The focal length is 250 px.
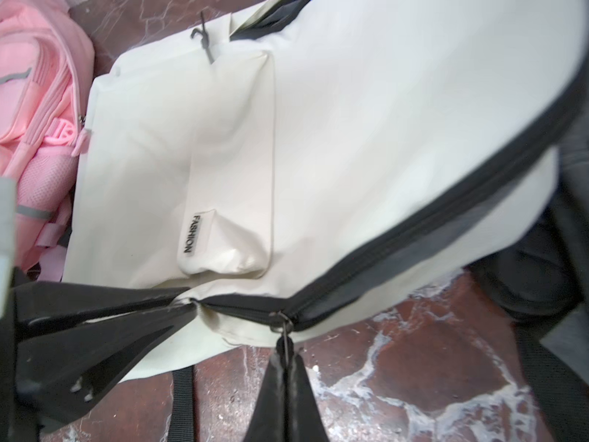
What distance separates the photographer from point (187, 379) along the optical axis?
0.24 meters

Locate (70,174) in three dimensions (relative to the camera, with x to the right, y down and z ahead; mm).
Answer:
(-279, -54, 296)

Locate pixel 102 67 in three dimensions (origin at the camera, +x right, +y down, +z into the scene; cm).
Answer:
(-29.3, -21.8, 36.5)

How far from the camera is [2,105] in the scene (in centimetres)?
32.6

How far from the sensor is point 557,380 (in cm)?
16.6

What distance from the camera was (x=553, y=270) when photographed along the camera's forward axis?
17.5 cm

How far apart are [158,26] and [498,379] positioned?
20.75 inches

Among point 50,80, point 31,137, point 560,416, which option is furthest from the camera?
point 50,80

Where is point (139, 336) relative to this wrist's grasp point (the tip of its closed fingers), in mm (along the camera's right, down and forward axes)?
(-78, 5, 32)

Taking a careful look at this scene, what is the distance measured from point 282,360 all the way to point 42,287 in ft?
0.40

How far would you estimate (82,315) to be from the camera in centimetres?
11.8

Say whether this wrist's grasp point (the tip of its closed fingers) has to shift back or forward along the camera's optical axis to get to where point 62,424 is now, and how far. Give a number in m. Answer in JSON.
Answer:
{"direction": "forward", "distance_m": 0.023}

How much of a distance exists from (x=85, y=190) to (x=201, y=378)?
0.23 metres

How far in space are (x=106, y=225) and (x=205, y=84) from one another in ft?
0.57

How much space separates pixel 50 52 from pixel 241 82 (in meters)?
0.31

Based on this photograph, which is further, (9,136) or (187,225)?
(9,136)

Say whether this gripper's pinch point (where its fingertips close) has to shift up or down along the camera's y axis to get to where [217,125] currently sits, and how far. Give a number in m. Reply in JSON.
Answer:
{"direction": "up", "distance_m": 0.135}

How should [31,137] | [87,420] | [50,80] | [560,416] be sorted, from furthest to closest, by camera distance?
[50,80]
[31,137]
[87,420]
[560,416]

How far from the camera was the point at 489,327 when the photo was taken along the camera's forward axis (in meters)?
0.19

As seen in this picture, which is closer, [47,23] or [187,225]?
[187,225]

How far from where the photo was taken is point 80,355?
4.12 inches

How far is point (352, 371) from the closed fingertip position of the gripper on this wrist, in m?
0.14

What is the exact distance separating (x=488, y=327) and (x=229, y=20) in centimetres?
37.5

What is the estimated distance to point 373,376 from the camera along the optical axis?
0.20 meters

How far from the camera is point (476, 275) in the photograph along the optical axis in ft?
0.63

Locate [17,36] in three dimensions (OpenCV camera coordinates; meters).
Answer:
(-0.406, -0.253, 0.346)

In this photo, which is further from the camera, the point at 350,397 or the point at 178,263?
the point at 350,397
